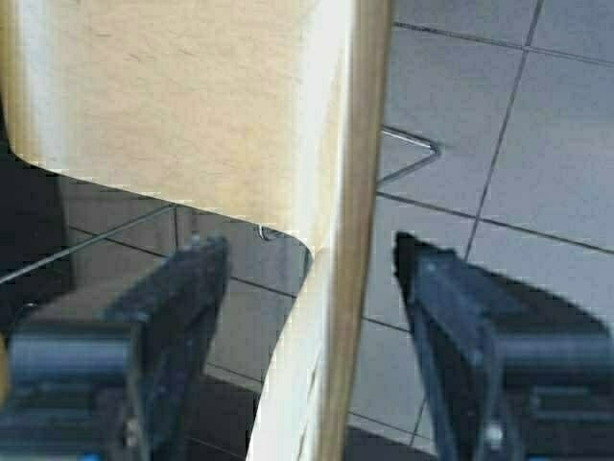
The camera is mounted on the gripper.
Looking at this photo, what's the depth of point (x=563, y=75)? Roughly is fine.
0.88 meters.

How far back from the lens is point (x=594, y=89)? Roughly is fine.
0.87 meters.

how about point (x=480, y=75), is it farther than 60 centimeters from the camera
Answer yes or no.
Yes.

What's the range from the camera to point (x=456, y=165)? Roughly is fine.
1.00 meters.

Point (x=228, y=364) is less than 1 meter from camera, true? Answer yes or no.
No.

